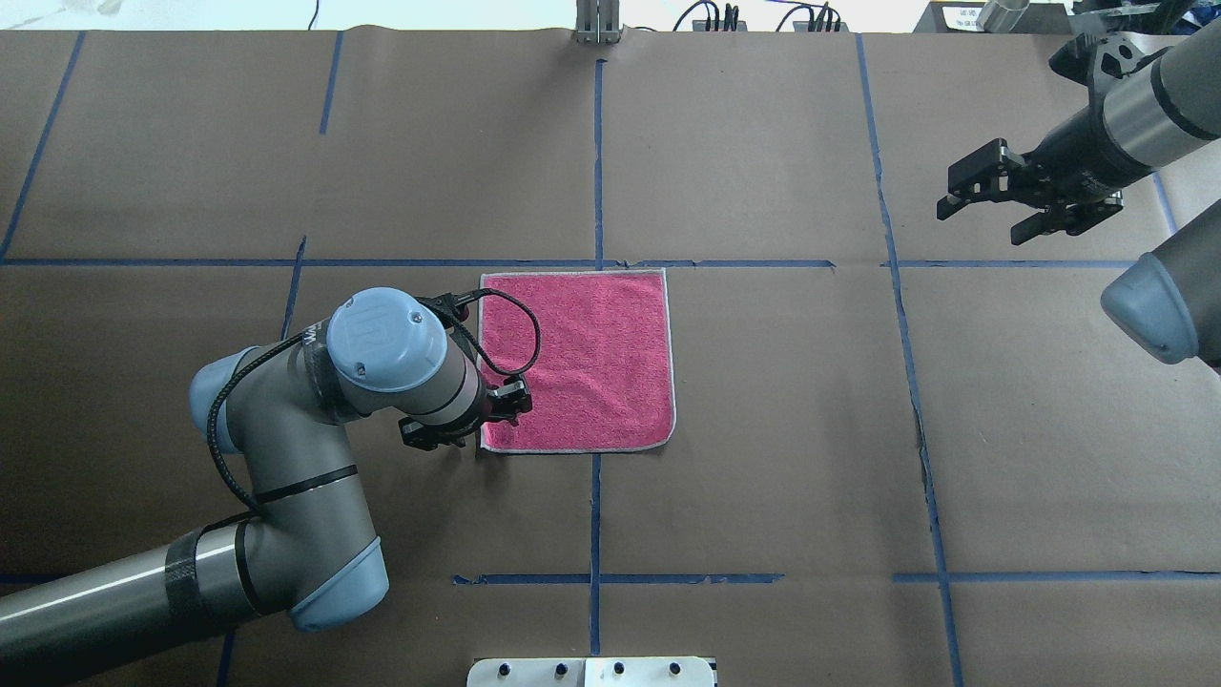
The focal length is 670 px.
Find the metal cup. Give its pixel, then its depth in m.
(996, 16), 1.079 m
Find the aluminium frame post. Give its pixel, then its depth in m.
(597, 22), 0.992 m
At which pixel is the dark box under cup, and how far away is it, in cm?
(984, 16), 109.0 cm
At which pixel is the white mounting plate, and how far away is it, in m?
(651, 672), 0.710 m
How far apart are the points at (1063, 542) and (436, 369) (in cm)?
73.9
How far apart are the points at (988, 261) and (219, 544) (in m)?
0.932
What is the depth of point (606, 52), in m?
1.020
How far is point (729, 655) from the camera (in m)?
0.730
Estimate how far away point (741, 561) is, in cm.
76.3
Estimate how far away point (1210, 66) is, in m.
0.454
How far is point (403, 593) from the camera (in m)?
0.746
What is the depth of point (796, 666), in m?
0.728
